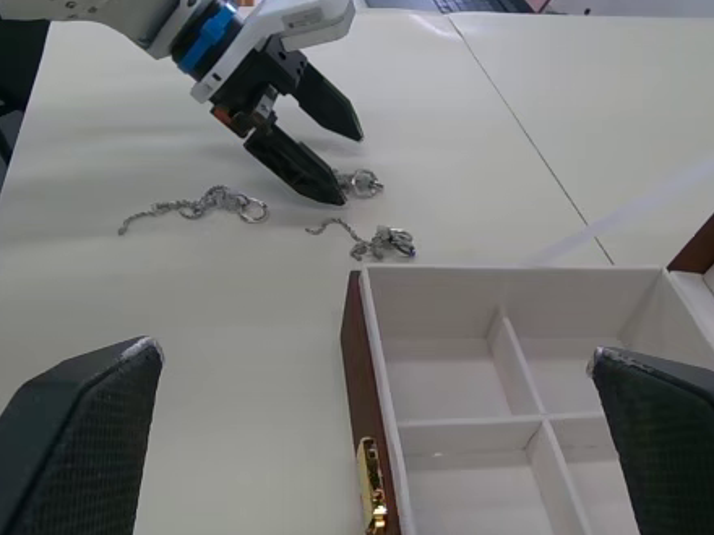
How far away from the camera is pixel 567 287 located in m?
0.34

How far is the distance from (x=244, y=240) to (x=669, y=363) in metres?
0.33

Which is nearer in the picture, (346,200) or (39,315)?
(39,315)

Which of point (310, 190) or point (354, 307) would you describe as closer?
point (354, 307)

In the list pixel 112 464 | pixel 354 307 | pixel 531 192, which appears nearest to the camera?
pixel 112 464

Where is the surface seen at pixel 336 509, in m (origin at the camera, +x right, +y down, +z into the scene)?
(-0.009, 0.106, 0.271)

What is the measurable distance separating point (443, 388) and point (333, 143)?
9.13 inches

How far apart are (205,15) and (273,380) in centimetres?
21.8

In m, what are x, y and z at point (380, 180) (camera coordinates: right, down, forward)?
(0.016, -0.061, 0.459)

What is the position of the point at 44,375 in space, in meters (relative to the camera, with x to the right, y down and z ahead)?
(-0.039, 0.013, 0.076)

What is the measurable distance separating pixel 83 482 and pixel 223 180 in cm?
38.2

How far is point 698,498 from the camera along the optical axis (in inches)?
2.99

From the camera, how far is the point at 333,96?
453mm

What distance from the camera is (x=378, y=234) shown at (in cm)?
40.7

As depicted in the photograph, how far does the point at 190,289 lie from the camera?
0.36m

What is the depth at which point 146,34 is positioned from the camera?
1.246 feet

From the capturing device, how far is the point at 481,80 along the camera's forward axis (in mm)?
596

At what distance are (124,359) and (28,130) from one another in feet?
1.44

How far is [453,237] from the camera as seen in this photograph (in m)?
0.42

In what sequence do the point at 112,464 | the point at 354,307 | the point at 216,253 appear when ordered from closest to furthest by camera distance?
the point at 112,464 → the point at 354,307 → the point at 216,253

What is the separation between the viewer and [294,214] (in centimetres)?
41.9

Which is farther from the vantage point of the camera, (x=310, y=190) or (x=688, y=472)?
(x=310, y=190)

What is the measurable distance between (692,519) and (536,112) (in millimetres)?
525
